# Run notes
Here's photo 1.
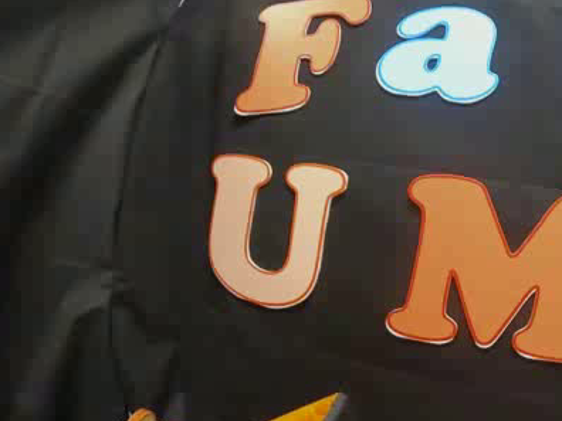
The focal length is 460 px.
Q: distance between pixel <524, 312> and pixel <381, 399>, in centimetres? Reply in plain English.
Measured in 3D, the distance from pixel <524, 312> to pixel <381, 399> is 30.5 cm.

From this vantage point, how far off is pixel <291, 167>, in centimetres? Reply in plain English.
The z-distance from the camera to pixel <291, 167> is 88.6 cm.

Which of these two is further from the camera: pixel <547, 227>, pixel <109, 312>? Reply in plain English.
Ranking pixel <547, 227> and pixel <109, 312> by depth, the farther comes out as pixel <109, 312>.

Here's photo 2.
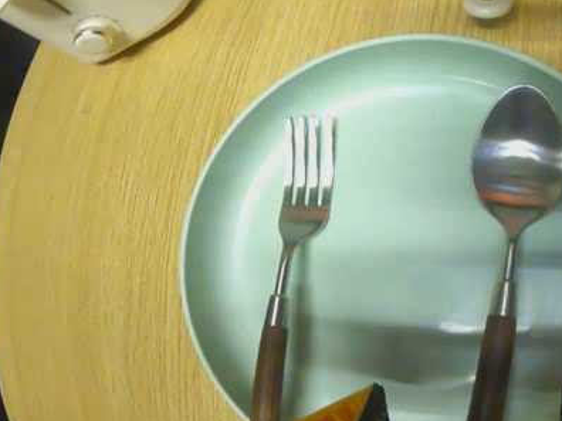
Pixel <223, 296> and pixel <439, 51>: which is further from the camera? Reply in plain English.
In terms of distance to the camera, between pixel <223, 296> and pixel <439, 51> the larger belongs to pixel <223, 296>.

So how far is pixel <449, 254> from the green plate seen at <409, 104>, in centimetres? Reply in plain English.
As the crow flies, pixel <449, 254> to the green plate seen at <409, 104> is 8.0 cm.

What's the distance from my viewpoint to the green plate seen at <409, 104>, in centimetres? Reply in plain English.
As far as I can tell, the green plate seen at <409, 104> is 20.1 cm from the camera.

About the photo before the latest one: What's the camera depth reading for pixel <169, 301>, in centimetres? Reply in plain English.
The estimated depth of pixel <169, 301> from the camera is 101.3 cm.

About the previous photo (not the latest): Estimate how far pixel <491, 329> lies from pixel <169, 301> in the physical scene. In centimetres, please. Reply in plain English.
The vector from pixel <169, 301> to pixel <491, 329> has a length of 68.3 cm.

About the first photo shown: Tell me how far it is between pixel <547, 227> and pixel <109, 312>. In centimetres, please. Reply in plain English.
From pixel <547, 227> to pixel <109, 312> it is 94.8 cm.

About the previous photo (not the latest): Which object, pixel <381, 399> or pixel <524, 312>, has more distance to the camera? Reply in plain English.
Comparing how far pixel <381, 399> and pixel <524, 312> are from the camera, the farther is pixel <381, 399>.

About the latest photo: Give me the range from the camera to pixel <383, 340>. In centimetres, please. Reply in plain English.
In camera coordinates, pixel <383, 340> has a depth of 19.7 cm.

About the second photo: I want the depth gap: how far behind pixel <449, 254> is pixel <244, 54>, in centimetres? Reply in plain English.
Relative to the camera, pixel <244, 54> is deeper than pixel <449, 254> by 8.8 cm.

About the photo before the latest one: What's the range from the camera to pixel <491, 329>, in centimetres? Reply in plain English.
The estimated depth of pixel <491, 329> from the camera is 65.3 cm.

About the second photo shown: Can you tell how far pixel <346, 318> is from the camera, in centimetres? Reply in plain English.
The distance from the camera to pixel <346, 318> is 20.7 cm.

